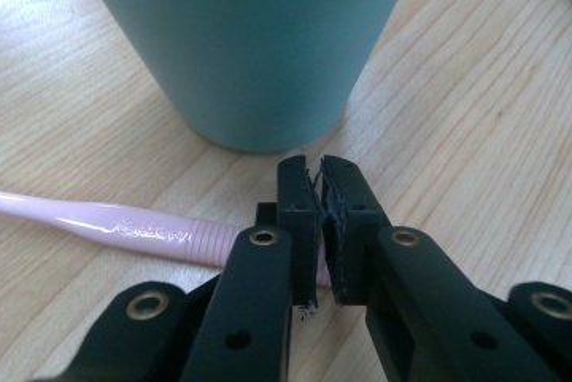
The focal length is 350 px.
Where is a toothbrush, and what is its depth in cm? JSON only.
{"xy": [132, 228], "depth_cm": 10.5}
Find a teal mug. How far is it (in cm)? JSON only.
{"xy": [253, 61], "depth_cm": 7.5}
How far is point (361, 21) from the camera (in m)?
0.076
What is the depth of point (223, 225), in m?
0.108
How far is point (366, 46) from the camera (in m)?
0.090
